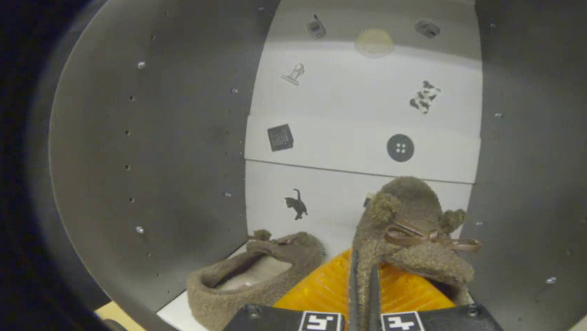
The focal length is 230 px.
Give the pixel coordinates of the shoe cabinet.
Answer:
(135, 137)

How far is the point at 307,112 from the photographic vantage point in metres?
0.321

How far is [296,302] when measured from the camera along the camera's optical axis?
3.42 inches

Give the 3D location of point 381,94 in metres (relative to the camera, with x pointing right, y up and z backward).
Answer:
(0.117, 0.115, -0.284)

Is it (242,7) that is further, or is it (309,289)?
(242,7)

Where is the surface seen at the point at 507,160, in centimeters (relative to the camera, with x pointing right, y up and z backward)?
(24.2, 0.5, -17.4)

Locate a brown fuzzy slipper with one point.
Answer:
(411,221)

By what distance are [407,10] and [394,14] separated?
26mm

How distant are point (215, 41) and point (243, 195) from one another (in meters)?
0.263

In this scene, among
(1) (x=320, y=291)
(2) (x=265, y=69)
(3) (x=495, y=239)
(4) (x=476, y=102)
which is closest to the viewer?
(1) (x=320, y=291)

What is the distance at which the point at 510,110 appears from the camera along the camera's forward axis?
0.546 feet

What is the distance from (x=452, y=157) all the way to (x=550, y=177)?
16.2 centimetres

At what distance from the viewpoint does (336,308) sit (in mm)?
79

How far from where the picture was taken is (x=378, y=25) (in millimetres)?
270

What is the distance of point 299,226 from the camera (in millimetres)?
346

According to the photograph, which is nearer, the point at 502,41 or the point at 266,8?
the point at 502,41

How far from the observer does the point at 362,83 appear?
291mm

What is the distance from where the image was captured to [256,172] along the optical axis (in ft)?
1.178

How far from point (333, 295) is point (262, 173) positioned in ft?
0.913
